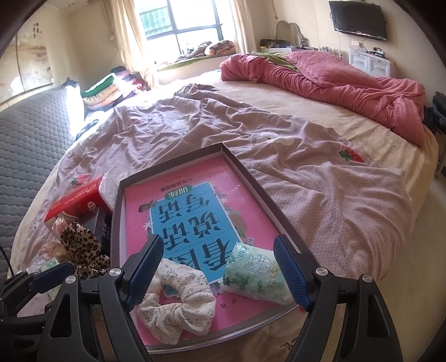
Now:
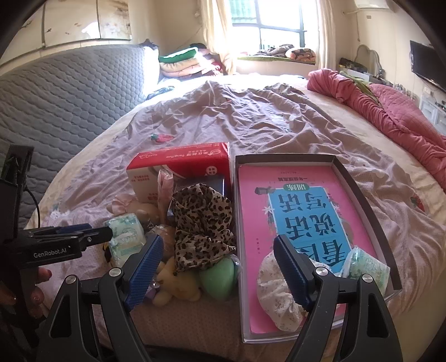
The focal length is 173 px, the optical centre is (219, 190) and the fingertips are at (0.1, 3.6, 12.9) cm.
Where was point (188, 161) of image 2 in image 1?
[76, 202]
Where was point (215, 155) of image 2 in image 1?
[91, 190]
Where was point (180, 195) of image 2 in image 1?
[64, 235]
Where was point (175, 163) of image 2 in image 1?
[68, 207]
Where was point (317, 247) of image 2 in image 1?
[196, 252]
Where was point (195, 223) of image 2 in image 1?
[75, 255]
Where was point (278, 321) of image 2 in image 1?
[154, 334]
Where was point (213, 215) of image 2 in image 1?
[82, 246]
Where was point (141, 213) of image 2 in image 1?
[58, 255]
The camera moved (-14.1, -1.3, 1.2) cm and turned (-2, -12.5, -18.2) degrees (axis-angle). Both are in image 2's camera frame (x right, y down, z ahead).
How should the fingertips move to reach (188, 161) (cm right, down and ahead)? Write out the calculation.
Match in image 1: (76, 202)
Lens distortion: too large to triangulate
Depth by eye ≈ 25.2 cm
Right of the camera = (x - centre x) * depth / focal length = (188 - 219) * 25.2 / 173 = -4.5 cm
Down from the camera = (y - centre y) * depth / focal length = (161 - 190) * 25.2 / 173 = -4.2 cm
From the fingertips = (right, down, depth) - fingertips = (-4.5, -4.2, 25.2) - (0.1, 3.6, 12.9) = (-4.6, -7.8, 12.3) cm
Between the fingers? no
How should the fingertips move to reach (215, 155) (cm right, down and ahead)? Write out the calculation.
Match in image 1: (91, 190)
Lens distortion: too large to triangulate
Depth by eye ≈ 25.3 cm
Right of the camera ≈ -0.6 cm
Down from the camera ≈ -5.3 cm
From the fingertips = (right, down, depth) - fingertips = (-0.6, -5.3, 25.3) - (0.1, 3.6, 12.9) = (-0.7, -8.9, 12.4) cm
Between the fingers? no
